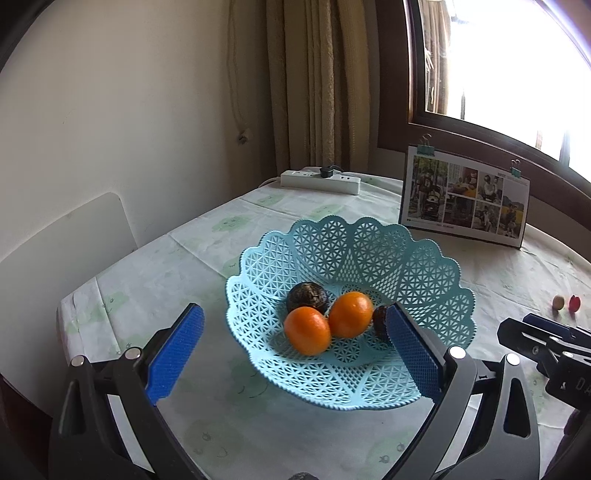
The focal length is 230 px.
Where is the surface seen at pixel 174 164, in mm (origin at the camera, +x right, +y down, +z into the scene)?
(-360, -238, 592)

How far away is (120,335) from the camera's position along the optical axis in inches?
7.04

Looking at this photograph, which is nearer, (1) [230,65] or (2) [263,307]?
(2) [263,307]

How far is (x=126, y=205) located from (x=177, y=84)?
389mm

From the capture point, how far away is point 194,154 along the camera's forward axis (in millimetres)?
632

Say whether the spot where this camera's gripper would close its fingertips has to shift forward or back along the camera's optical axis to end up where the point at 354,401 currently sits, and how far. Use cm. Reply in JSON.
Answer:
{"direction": "back", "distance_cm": 2.2}

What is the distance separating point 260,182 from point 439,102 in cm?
185.2

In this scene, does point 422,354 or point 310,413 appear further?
point 310,413

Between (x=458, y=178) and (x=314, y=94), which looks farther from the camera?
(x=314, y=94)

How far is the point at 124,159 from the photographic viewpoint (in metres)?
0.459

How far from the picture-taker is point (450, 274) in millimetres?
183

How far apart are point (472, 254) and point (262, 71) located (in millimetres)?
878

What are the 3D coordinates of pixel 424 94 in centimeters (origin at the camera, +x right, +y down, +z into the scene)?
(51.9, -58.7, 64.2)

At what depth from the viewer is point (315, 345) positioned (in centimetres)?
16.0

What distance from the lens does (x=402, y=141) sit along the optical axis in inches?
27.88

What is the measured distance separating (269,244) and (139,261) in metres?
0.222

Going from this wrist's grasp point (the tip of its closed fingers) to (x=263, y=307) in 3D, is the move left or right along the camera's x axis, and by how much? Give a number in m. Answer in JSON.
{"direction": "left", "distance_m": 0.027}

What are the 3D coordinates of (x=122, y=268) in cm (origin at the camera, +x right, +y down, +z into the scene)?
(-26.3, 4.0, 27.7)

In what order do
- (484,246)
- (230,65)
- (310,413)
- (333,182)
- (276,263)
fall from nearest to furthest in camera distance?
(310,413)
(276,263)
(484,246)
(333,182)
(230,65)

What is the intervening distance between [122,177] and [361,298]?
64.1 cm

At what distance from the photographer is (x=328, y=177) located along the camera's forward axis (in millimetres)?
495

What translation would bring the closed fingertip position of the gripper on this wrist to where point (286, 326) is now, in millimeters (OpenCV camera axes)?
(-5, 32, 41)

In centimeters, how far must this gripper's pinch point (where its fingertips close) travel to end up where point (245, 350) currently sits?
4.7

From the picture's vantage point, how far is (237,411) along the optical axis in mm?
133

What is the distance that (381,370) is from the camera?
151 mm

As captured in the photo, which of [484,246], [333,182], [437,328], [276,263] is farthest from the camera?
[333,182]

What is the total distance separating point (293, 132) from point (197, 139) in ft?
1.152
